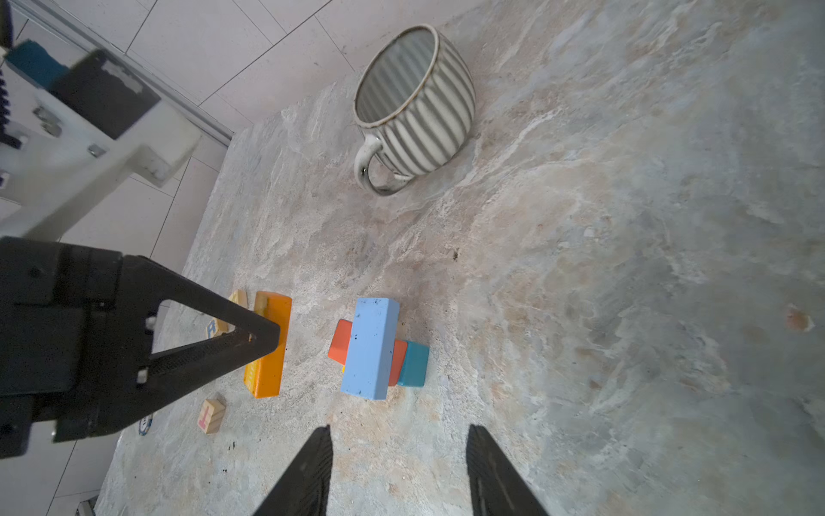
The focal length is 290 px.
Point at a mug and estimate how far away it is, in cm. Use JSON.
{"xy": [414, 106], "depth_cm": 21.3}
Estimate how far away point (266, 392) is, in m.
0.178
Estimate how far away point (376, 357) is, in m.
0.184
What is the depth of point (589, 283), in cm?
18.2
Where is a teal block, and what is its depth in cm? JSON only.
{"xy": [414, 370], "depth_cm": 21.3}
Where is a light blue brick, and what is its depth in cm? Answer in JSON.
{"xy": [365, 380], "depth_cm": 18.2}
